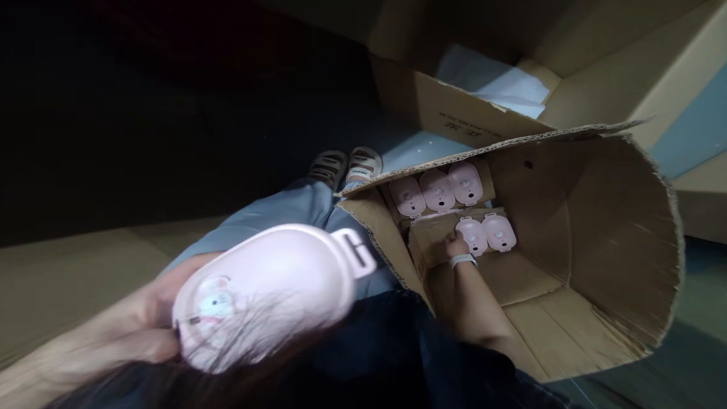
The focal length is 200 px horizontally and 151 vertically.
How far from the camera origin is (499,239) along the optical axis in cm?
58.2

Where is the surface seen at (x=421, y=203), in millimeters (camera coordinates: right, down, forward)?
(185, -4, 608)

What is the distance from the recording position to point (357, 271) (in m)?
0.119

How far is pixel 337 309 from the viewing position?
0.373 feet

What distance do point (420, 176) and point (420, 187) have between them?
47 mm

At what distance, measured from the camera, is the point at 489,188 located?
1.928ft

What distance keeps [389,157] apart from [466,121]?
311 mm

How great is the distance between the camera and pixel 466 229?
2.040ft

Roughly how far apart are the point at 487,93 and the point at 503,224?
1.790 ft

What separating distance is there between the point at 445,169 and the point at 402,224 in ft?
0.970

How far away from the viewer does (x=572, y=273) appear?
1.208 feet

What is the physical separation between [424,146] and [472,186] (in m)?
0.250

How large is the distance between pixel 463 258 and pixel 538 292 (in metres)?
0.257

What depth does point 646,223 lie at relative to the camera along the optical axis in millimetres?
191

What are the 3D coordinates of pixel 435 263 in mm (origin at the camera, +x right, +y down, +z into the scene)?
(253, 279, 650)

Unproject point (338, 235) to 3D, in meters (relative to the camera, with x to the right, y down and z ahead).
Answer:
(-0.015, 0.026, 0.133)

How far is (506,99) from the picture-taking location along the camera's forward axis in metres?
0.539

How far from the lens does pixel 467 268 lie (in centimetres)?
39.3
